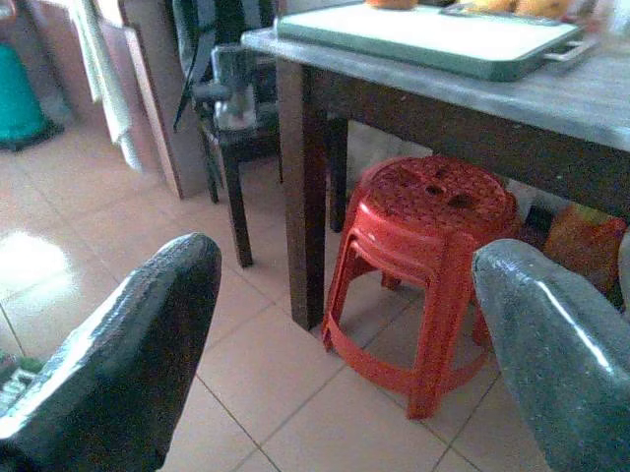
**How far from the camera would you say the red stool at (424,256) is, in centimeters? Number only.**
66.5

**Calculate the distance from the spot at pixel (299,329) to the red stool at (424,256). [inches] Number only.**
18.1

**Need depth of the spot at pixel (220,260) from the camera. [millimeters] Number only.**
102

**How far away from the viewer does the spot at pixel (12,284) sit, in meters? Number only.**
1.130

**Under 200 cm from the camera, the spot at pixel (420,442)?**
Yep.

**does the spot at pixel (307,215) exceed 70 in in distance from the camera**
Nope.

